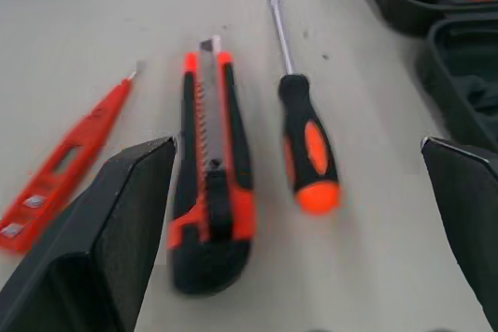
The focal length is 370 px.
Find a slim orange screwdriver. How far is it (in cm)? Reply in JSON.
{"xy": [61, 162], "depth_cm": 18.7}
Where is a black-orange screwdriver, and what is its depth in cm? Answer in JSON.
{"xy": [303, 138], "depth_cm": 20.3}
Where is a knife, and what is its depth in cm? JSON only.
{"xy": [210, 176], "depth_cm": 18.0}
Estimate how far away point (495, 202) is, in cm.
7.1
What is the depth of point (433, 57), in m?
0.234
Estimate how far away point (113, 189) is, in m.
0.069
